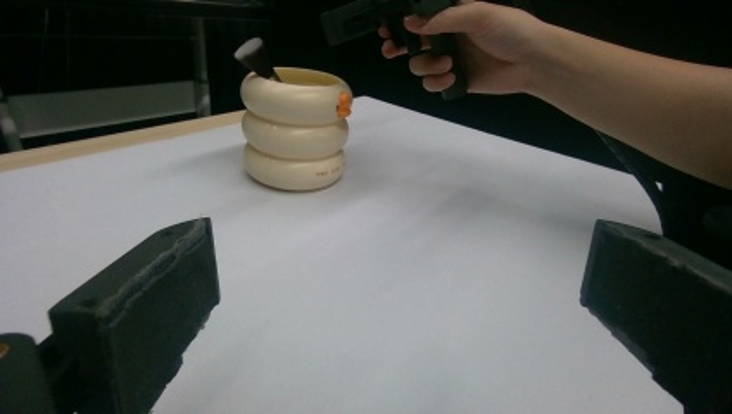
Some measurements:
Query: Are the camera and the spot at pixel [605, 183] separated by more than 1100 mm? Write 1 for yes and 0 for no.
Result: 0
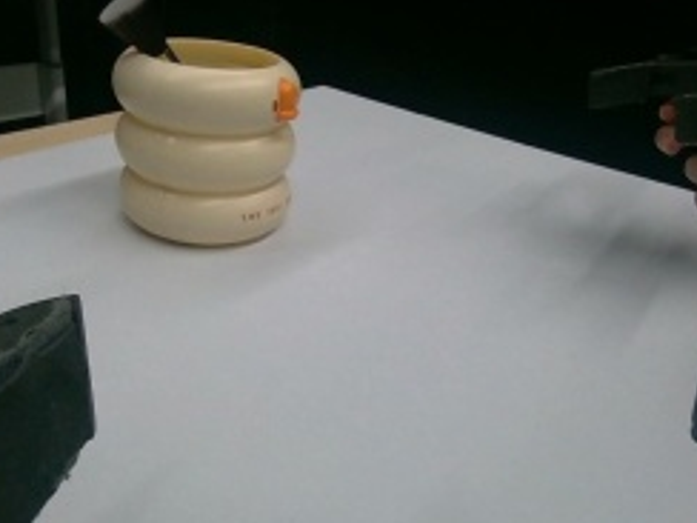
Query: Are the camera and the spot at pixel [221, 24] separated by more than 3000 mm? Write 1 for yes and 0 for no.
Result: 0
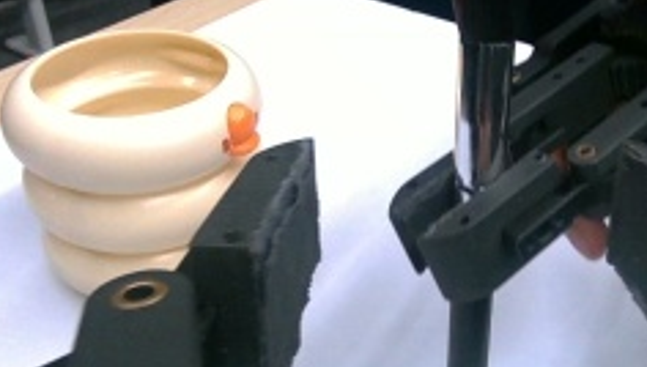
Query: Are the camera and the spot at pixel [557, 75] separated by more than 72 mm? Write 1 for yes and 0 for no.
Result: 1
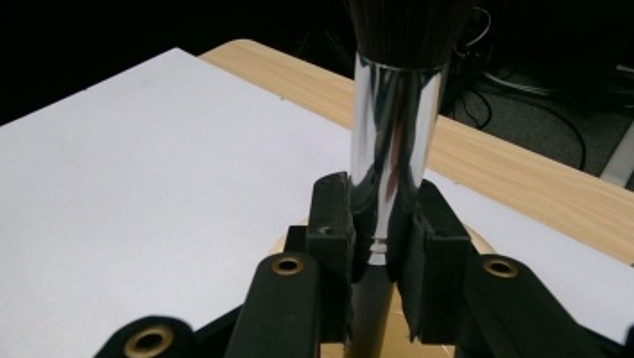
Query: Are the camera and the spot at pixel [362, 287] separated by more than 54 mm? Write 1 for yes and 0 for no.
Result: 1
